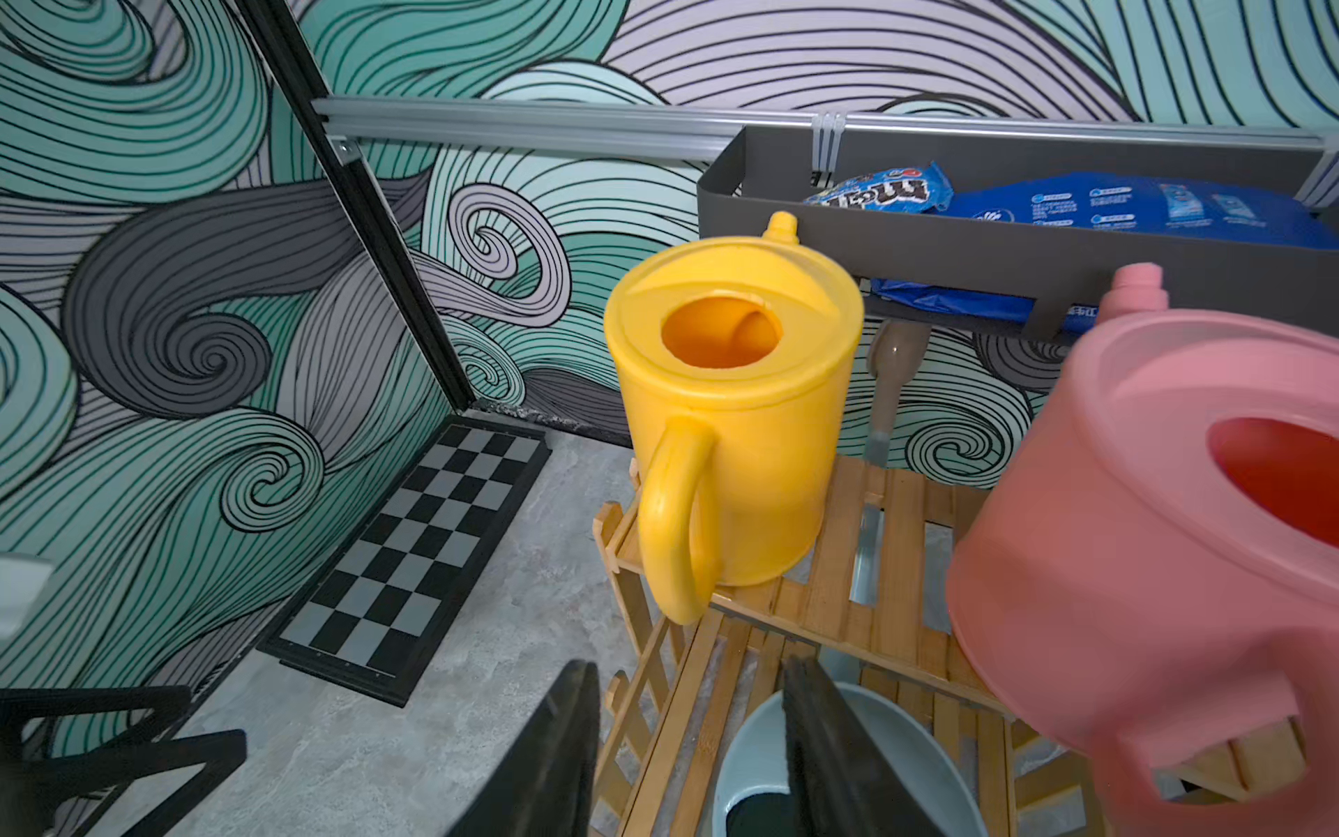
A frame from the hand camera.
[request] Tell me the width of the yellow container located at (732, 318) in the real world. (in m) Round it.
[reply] My estimate is 0.08 meters.
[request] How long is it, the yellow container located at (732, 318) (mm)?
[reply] It's about 145 millimeters long.
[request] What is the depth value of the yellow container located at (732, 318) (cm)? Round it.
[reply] Close to 19 centimeters.
